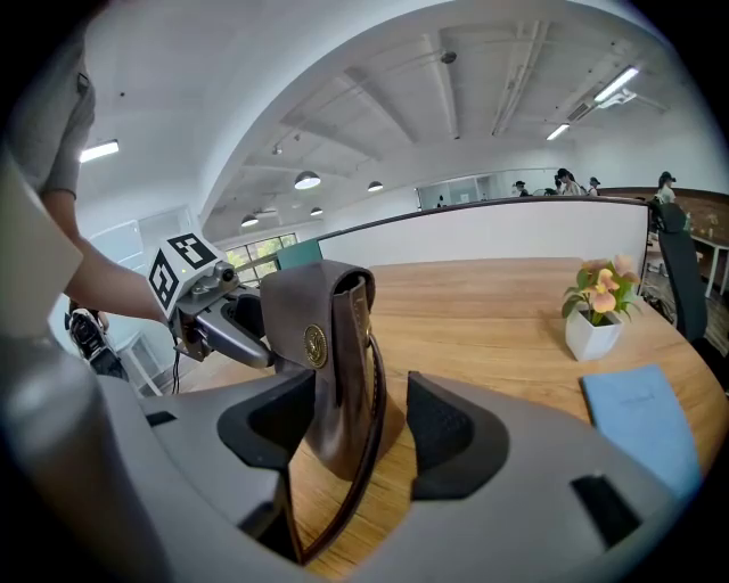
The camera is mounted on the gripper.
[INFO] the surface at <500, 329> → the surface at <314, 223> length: 814 cm.
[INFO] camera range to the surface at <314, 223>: 740 cm.
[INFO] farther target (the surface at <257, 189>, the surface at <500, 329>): The surface at <257, 189>.
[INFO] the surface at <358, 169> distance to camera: 604 cm.
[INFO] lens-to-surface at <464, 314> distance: 35 cm.
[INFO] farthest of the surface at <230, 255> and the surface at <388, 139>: The surface at <230, 255>.
